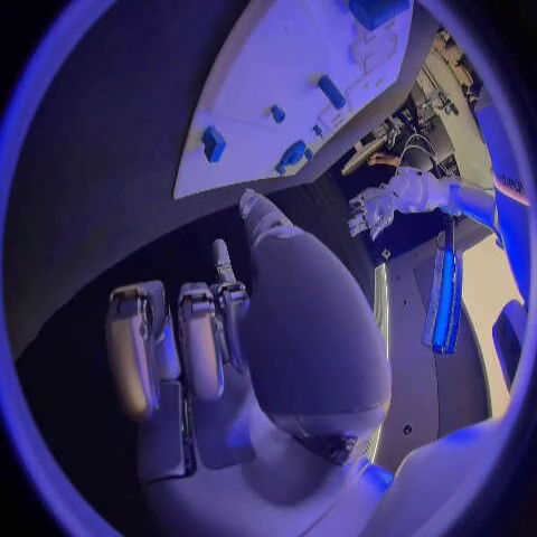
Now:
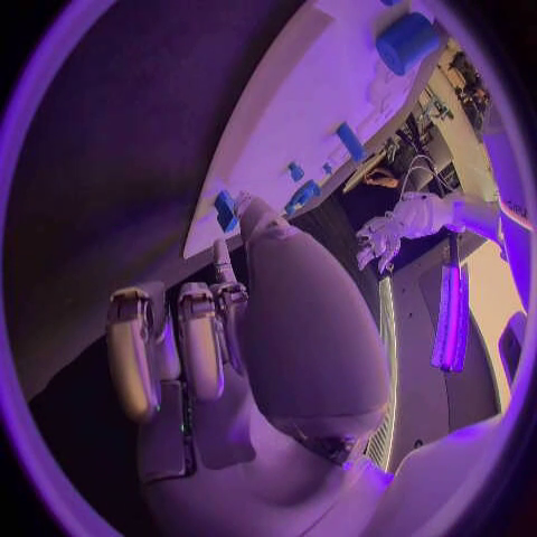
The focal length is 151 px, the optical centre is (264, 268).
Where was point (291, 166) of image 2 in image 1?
[273, 108]
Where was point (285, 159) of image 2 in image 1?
[268, 101]
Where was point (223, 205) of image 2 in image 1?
[210, 138]
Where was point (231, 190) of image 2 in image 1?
[217, 125]
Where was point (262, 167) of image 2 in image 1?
[245, 105]
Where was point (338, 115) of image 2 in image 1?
[317, 67]
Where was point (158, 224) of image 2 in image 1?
[152, 154]
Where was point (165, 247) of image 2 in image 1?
[156, 183]
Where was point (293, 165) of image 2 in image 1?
[275, 107]
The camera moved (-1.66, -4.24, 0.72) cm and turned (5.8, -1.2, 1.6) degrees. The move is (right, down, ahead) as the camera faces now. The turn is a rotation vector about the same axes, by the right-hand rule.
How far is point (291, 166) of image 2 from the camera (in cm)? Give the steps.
Same point in image 1: (273, 108)
Lens distortion: too large to triangulate
Depth ≈ 13.4 cm
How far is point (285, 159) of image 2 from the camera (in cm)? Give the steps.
Same point in image 1: (268, 101)
Lens distortion: too large to triangulate
Depth ≈ 12.4 cm
